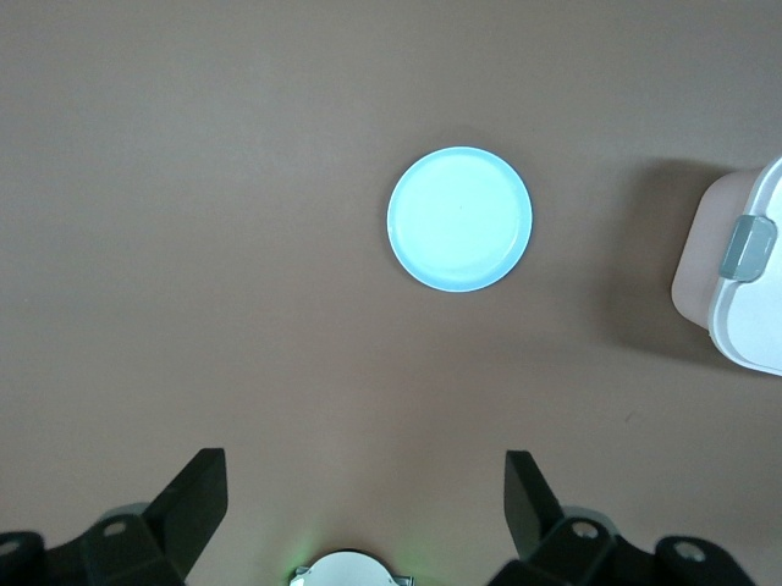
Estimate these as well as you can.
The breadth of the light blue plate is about 185 mm.
